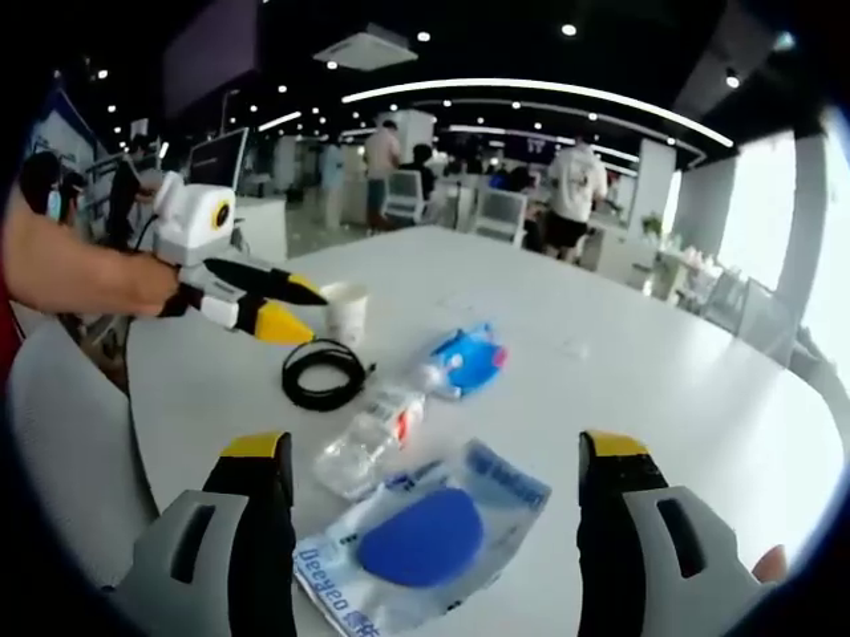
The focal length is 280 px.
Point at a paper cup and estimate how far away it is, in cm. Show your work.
Location: (352, 292)
Opposite edges: (344, 283), (344, 344)
Span in the image = 344 - 283 = 61 px
Actual span ≈ 9.2 cm
Depth = focal length · actual span / span in the image = 280 · 9.2 / 61 = 42.2 cm
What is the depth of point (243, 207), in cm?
158.1
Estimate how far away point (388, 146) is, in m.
3.128
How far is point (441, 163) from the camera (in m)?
3.460
